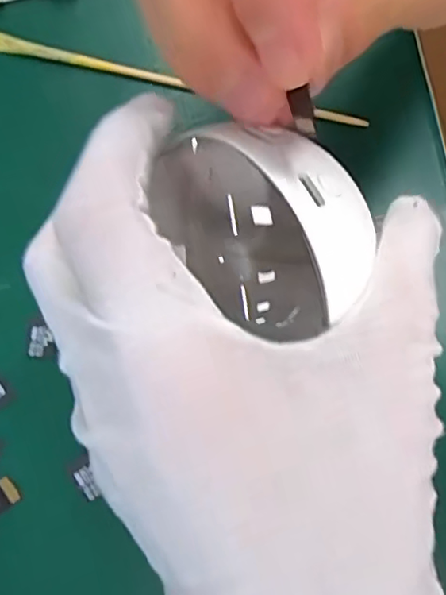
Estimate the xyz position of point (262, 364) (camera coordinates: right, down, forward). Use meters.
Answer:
(0.009, 0.015, 0.131)

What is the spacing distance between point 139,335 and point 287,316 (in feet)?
0.150

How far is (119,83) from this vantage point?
0.252 metres

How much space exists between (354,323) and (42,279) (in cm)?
8.0

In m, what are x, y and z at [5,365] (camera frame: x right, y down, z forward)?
(-0.077, 0.025, 0.216)

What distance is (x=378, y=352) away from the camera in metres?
0.141

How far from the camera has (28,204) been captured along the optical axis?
0.766ft

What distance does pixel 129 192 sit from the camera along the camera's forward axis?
13.7 centimetres

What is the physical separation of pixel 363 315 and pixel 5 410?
0.133 meters

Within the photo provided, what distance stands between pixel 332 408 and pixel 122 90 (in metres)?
0.175

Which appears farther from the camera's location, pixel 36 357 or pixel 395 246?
pixel 36 357

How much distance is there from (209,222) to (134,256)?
3.4 cm

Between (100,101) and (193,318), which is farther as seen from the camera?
(100,101)

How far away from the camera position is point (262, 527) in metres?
0.120

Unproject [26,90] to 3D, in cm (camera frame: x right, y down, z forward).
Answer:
(-7.8, -8.3, 25.2)

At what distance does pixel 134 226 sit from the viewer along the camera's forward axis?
13.4 centimetres

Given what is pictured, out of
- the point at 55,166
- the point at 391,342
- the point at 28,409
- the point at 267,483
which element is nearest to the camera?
the point at 267,483

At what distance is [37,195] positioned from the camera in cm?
23.5

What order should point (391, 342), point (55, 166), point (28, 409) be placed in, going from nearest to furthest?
point (391, 342)
point (28, 409)
point (55, 166)

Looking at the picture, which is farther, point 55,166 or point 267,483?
point 55,166

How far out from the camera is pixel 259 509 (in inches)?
4.75

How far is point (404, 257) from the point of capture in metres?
0.157

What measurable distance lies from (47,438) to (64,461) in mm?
10
